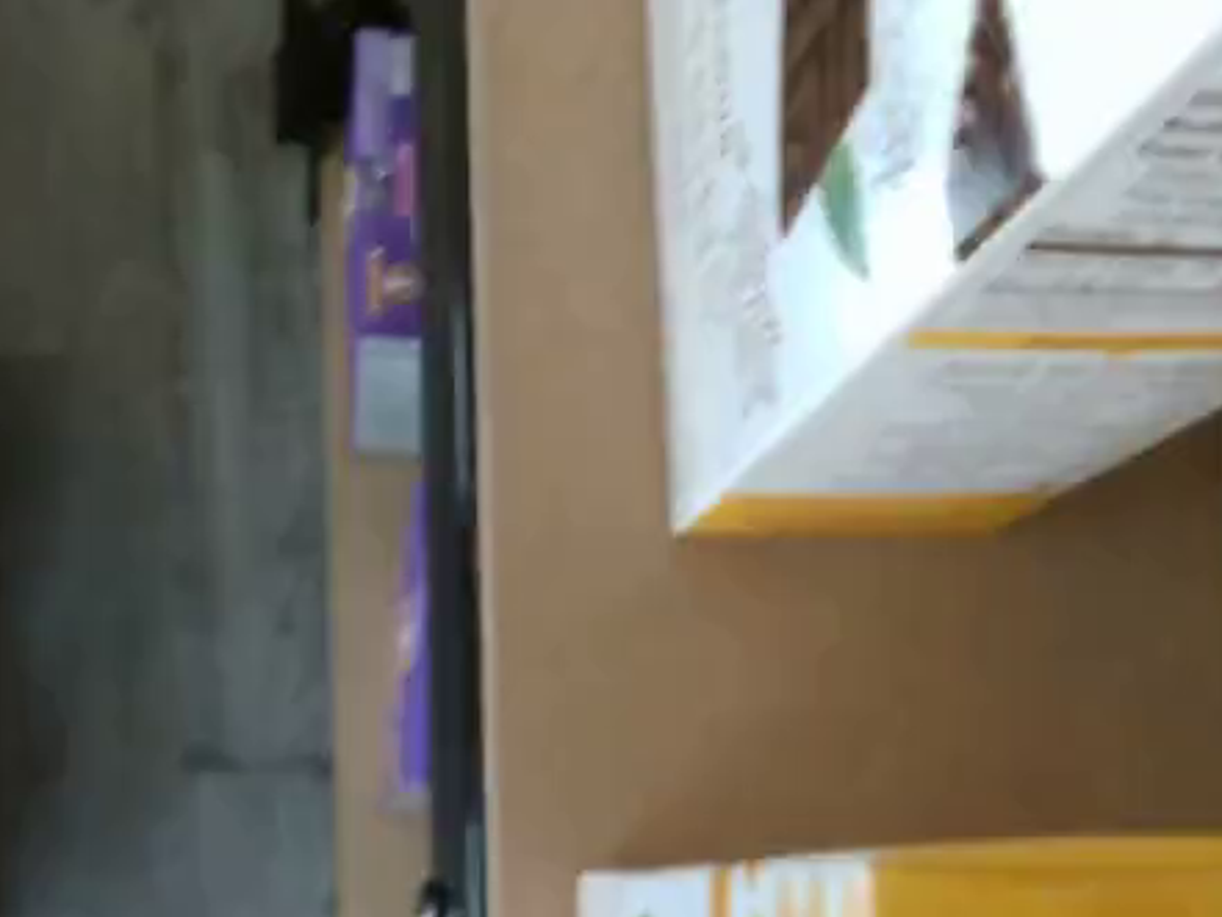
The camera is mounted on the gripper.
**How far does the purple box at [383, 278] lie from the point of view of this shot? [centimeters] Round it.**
Approx. 73 centimeters.

